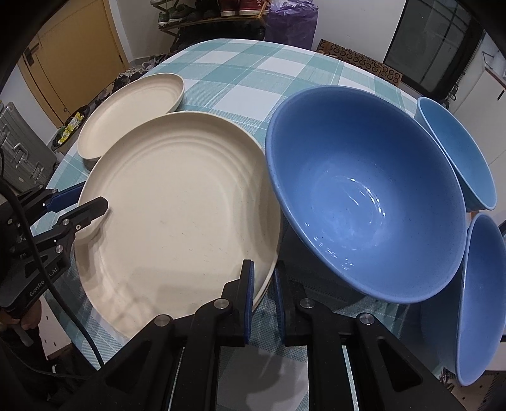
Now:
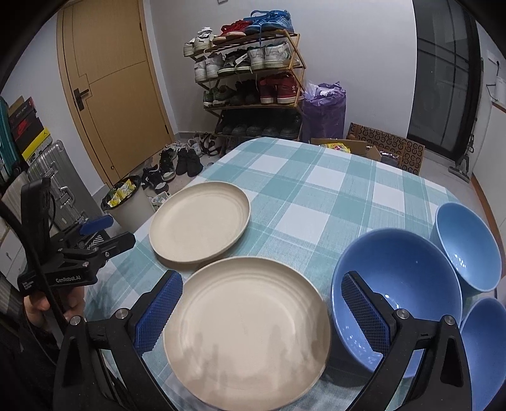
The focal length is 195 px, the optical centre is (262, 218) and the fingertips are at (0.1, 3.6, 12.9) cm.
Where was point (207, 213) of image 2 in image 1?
[140, 106]
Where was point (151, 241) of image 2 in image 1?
[78, 148]
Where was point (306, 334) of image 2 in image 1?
[247, 217]
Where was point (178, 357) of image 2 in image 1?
[91, 277]
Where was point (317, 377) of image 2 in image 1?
[267, 279]
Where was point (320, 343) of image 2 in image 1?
[264, 226]
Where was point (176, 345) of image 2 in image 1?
[89, 262]
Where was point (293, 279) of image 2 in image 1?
[232, 139]
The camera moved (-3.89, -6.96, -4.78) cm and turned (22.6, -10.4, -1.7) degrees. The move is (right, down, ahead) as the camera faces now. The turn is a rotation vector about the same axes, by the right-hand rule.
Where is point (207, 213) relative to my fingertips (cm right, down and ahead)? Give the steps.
Match in image 1: (140, 106)
Lens distortion: too large to triangulate
Estimated depth ≈ 36.6 cm
Right of the camera ≈ -10.6 cm
Down from the camera ≈ -1.0 cm
From the fingertips = (right, down, depth) - fingertips = (-10.6, -1.0, 36.6) - (0.1, 3.6, 12.9) = (-10.7, -4.6, 23.7) cm
Would closing now pinch that exact spot? no
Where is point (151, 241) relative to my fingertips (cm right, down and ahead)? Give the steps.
Match in image 1: (78, 148)
Lens distortion: too large to triangulate
Estimated depth ≈ 30.1 cm
Right of the camera ≈ -19.5 cm
Down from the camera ≈ 4.0 cm
From the fingertips = (right, down, depth) - fingertips = (-19.5, 4.0, 30.1) - (0.1, 3.6, 12.9) = (-19.6, 0.4, 17.2) cm
Would closing now pinch that exact spot? no
